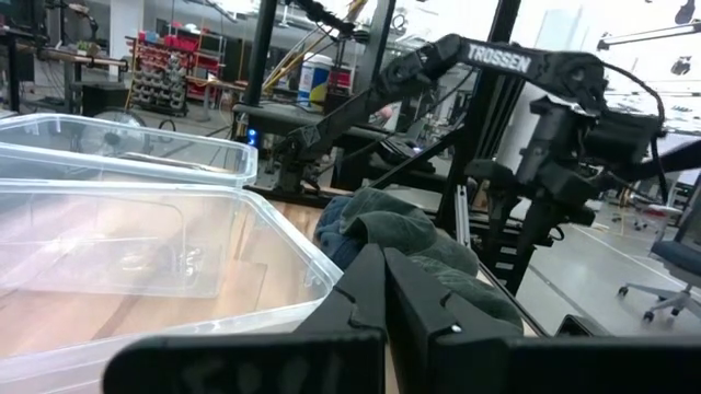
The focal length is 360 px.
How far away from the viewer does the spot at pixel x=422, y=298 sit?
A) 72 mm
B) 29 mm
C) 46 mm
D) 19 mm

A)

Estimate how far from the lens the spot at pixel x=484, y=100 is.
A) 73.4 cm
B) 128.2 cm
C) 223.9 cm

A)

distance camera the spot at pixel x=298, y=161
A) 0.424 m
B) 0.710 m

B)

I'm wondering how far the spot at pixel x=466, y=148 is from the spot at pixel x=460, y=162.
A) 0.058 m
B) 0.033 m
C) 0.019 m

B)

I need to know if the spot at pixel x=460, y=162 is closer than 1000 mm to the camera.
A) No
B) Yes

B)

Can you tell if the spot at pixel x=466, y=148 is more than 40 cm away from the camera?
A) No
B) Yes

B)

